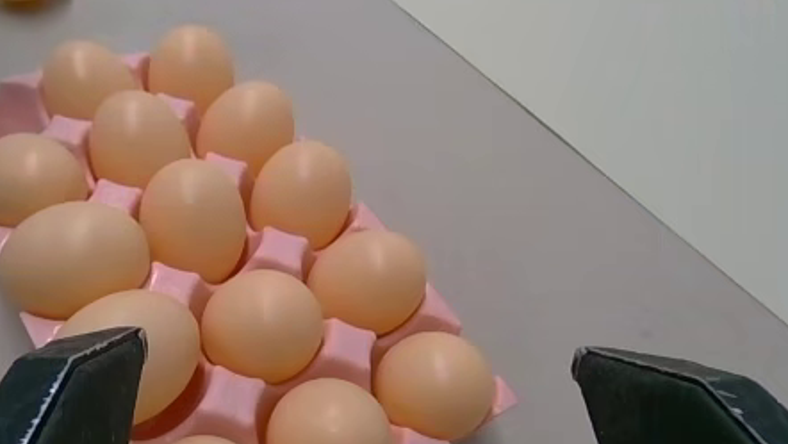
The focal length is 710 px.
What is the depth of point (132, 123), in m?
0.28
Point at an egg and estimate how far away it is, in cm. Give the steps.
Position in the image: (77, 254)
Opposite edges: (4, 286), (138, 226)
Apparent size = sqrt((138 - 4)^2 + (286 - 226)^2) = 147 px
Actual size: about 4.7 cm
Depth = focal length * actual size / apparent size = 710 * 4.7 / 147 = 22.7 cm
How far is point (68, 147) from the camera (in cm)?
28.1
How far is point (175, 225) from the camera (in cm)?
24.7
